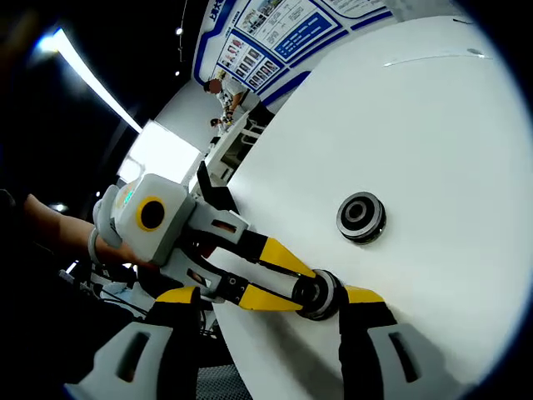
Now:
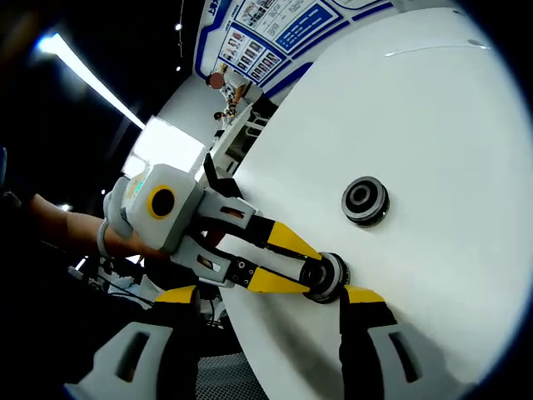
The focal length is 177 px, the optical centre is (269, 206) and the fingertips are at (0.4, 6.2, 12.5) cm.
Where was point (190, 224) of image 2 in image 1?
[180, 236]
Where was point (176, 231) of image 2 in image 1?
[166, 243]
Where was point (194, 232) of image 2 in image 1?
[185, 245]
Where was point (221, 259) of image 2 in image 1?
[211, 274]
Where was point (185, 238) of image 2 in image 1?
[175, 251]
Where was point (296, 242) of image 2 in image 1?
[288, 260]
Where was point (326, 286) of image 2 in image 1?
[320, 304]
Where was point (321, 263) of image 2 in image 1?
[315, 281]
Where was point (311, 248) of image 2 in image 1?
[305, 265]
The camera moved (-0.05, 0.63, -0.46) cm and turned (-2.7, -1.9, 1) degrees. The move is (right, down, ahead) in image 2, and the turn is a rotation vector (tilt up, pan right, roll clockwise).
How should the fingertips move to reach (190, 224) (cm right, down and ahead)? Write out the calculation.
Same point in image 1: (180, 236)
Lens distortion: small
Without the rotation = (180, 236) rotated by (2.7, 1.9, -1) degrees = (188, 229)
Parallax in y = 229 − 224 = 5 px, too small to triangulate
Estimated depth ≈ 15.4 cm
Right of the camera ≈ -7.5 cm
Down from the camera ≈ 1.7 cm
Offset = (right, down, depth) − fingertips = (-7.5, 1.7, 15.4) − (0.4, 6.2, 12.5) = (-7.9, -4.5, 2.9) cm
If I closed now, would that point be between the fingertips? no
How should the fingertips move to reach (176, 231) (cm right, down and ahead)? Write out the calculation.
Same point in image 1: (166, 243)
Lens distortion: too large to triangulate
Estimated depth ≈ 13.4 cm
Right of the camera ≈ -7.9 cm
Down from the camera ≈ 2.1 cm
Offset = (right, down, depth) − fingertips = (-7.9, 2.1, 13.4) − (0.4, 6.2, 12.5) = (-8.3, -4.1, 0.9) cm
If I closed now, would that point be between the fingertips? no
